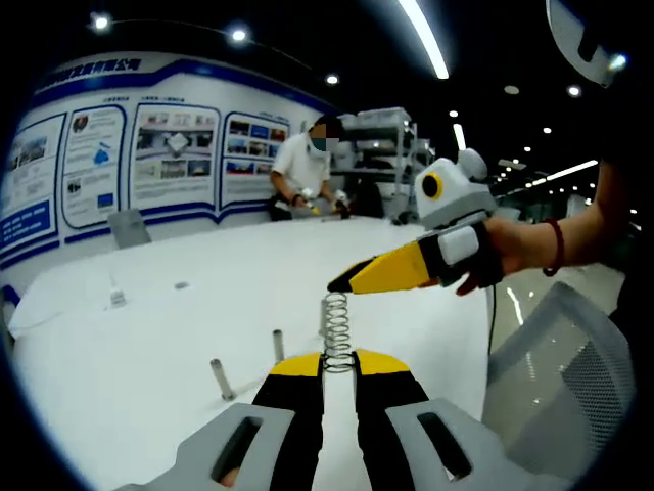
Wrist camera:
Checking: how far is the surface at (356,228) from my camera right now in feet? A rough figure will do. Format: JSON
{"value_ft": 4}
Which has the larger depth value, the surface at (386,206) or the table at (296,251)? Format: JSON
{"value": "surface at (386,206)"}
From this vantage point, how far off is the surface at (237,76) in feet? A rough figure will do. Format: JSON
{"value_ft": 6}
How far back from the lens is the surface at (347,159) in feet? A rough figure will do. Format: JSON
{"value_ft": 9}
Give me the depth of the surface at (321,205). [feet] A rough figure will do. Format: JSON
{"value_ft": 6}
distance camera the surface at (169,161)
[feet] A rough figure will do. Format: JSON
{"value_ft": 5}
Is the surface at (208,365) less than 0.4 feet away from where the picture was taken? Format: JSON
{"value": false}
